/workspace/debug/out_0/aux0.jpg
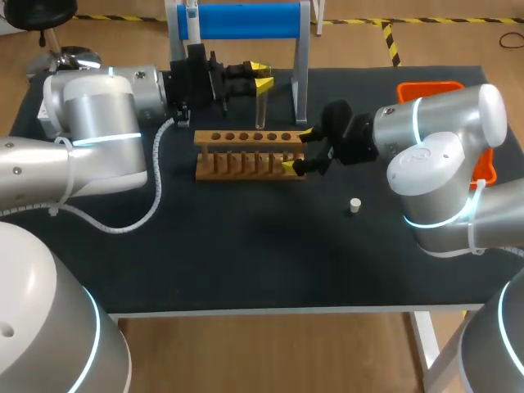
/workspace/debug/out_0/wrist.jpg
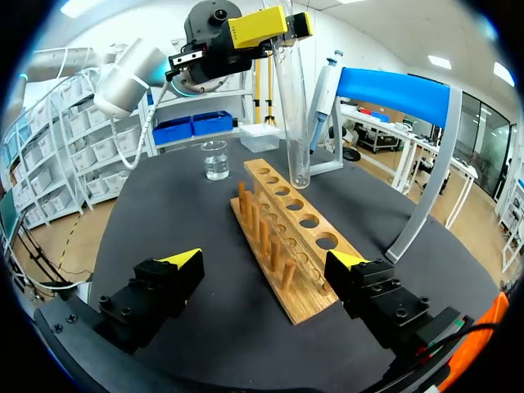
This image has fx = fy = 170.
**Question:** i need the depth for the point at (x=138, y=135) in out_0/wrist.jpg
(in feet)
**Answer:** Roughly 4.8 ft

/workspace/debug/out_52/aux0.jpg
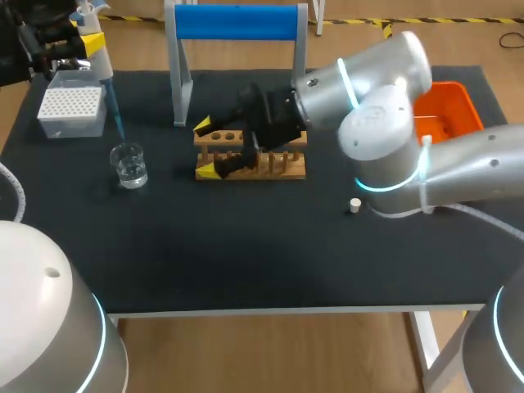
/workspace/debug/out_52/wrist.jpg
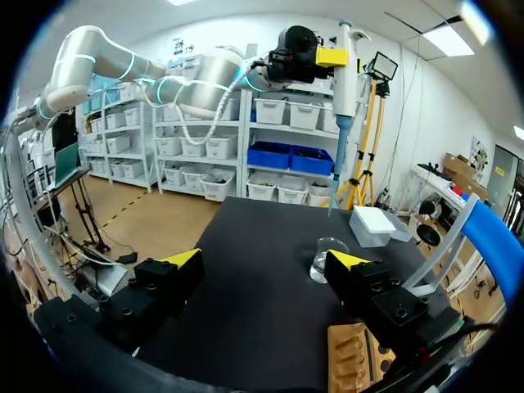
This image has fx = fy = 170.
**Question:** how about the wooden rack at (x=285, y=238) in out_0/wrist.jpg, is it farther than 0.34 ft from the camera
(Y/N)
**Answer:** Y

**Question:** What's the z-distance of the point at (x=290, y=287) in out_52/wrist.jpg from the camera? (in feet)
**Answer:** Roughly 1.0 ft

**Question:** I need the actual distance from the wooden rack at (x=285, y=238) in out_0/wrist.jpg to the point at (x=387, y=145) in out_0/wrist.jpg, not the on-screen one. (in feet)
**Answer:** Roughly 11.6 ft

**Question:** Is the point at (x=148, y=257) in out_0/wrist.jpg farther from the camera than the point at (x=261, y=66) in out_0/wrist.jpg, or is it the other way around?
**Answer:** The point at (x=261, y=66) in out_0/wrist.jpg

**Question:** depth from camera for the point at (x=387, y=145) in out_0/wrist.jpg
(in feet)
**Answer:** Roughly 8.9 ft

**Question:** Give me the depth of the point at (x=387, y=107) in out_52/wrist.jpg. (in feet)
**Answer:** Roughly 5.6 ft

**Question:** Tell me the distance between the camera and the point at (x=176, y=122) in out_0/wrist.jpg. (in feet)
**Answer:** Roughly 6.0 ft

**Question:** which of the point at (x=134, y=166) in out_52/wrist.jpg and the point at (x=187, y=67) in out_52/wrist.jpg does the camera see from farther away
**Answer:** The point at (x=134, y=166) in out_52/wrist.jpg

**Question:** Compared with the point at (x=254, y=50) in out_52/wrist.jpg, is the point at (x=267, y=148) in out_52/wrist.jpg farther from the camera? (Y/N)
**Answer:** Y

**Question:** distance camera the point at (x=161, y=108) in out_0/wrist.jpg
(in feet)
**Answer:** Roughly 5.6 ft

